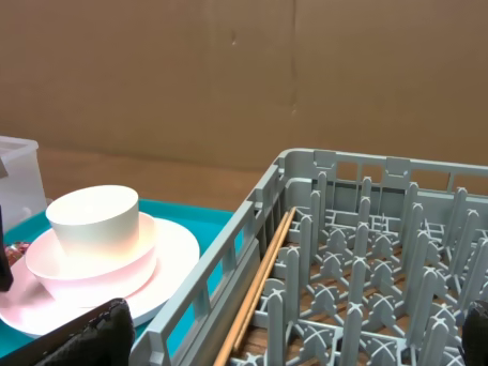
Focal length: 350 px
Annotating this image, I draw a line starting at the gripper and ending at the white cup. Does it head left or right?
Answer:
left
Does moving the white cup to the image centre require decreasing its x-coordinate?
Answer:
no
